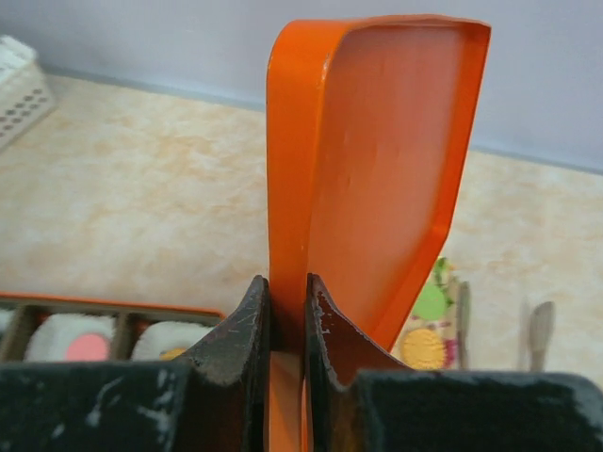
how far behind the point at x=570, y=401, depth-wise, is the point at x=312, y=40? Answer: roughly 6.3 cm
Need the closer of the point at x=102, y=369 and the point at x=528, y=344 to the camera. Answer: the point at x=102, y=369
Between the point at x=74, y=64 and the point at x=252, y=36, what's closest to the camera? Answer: the point at x=252, y=36
